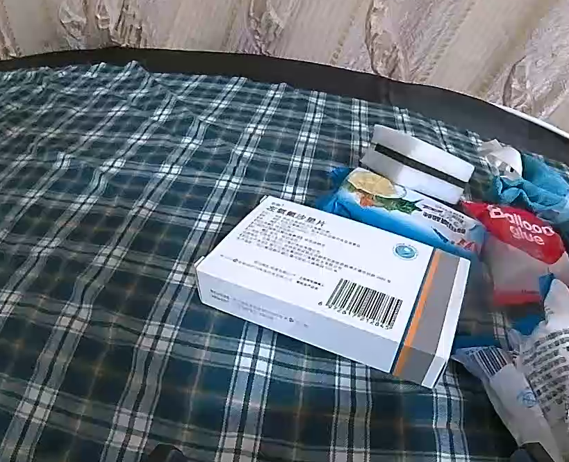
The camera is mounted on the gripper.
The photo places the white medicine box seen at (336, 285) at a depth of 16.1 centimetres.
The photo places pixel (71, 30) at a depth of 41.1 centimetres.
The photo places pixel (242, 103) at a depth of 34.6 centimetres.
The photo places the blue plaid tablecloth seen at (2, 327) at a depth of 15.0 centimetres.
